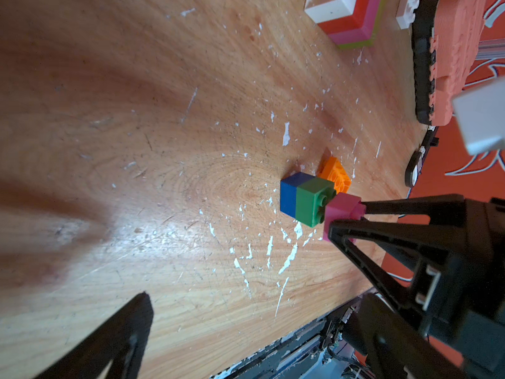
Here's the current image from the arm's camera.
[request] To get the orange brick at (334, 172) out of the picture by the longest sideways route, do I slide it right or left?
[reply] left
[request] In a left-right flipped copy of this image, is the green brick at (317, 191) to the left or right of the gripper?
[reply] left
